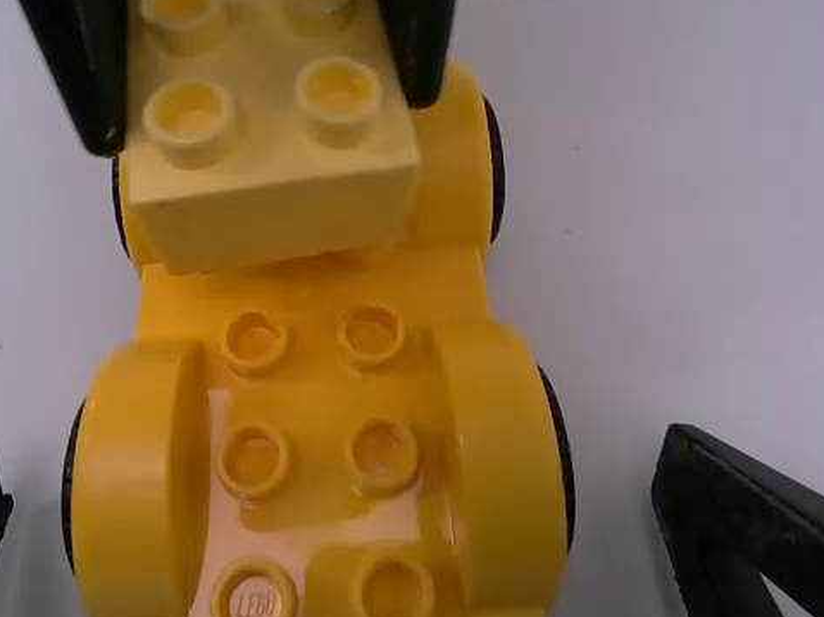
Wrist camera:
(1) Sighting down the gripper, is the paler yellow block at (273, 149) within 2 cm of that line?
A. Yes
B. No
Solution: B. No
